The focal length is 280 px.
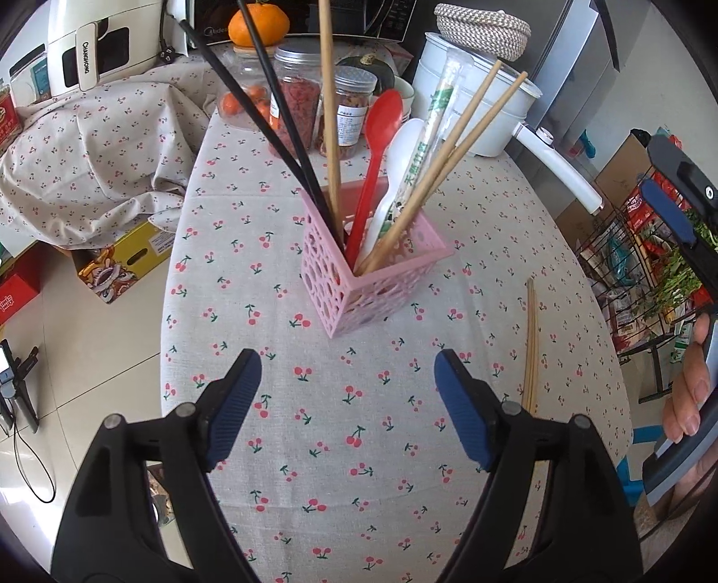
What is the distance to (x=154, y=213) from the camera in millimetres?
446

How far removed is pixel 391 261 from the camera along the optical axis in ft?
0.741

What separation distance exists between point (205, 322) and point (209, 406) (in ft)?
0.525

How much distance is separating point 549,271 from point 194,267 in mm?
459

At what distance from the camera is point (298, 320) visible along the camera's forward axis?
0.230 meters

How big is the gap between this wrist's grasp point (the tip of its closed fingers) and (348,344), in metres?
0.100

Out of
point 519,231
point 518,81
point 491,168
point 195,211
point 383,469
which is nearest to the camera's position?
point 518,81

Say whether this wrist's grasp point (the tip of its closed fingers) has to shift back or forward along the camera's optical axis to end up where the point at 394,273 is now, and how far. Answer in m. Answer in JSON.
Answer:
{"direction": "forward", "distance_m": 0.019}

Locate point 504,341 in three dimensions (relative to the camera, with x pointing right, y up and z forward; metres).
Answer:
(0.169, -0.064, 0.257)

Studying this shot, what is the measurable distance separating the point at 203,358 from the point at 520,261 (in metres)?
0.389

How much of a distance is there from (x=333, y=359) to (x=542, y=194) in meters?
1.361

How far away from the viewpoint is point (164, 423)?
0.198ft

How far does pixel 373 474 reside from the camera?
0.175 meters

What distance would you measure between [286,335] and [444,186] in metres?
0.301

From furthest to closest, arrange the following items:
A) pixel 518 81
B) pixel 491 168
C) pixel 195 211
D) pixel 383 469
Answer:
pixel 491 168 → pixel 195 211 → pixel 383 469 → pixel 518 81

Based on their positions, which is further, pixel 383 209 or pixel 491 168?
pixel 491 168

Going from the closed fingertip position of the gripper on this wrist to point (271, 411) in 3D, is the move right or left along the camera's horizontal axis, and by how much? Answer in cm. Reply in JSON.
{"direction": "left", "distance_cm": 5.7}

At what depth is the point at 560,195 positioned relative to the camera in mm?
1013

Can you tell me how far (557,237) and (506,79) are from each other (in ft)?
0.930

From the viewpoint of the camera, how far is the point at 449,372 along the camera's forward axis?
0.315ft

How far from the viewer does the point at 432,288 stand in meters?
0.274

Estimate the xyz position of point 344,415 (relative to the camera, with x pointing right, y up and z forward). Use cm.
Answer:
(-0.2, -10.4, 19.8)

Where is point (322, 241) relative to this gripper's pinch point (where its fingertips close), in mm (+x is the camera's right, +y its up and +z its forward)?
(-15, 60, 39)

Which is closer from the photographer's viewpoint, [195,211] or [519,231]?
[195,211]

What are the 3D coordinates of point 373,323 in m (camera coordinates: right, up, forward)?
(0.023, -0.036, 0.242)

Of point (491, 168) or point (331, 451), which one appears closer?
point (331, 451)

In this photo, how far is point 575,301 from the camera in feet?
1.026
